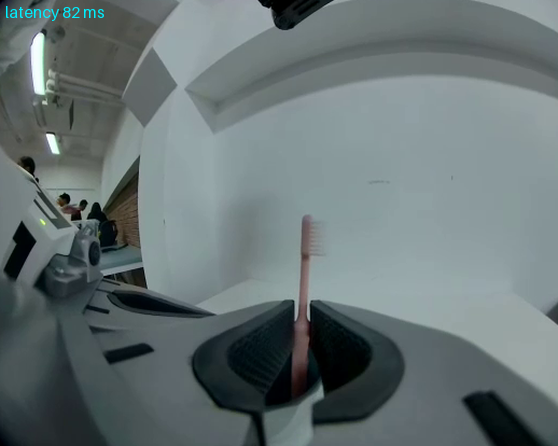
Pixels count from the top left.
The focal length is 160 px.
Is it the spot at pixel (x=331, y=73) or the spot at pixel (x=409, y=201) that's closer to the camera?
the spot at pixel (x=409, y=201)
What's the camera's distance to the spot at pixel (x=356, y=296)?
36.6 centimeters
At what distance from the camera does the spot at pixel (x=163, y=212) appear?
48.1 centimeters
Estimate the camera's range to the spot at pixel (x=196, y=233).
57.8 centimeters
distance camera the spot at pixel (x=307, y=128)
40.9 centimeters
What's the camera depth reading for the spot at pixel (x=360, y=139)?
34.1 centimeters
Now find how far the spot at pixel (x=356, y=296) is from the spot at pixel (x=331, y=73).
62.7 centimeters
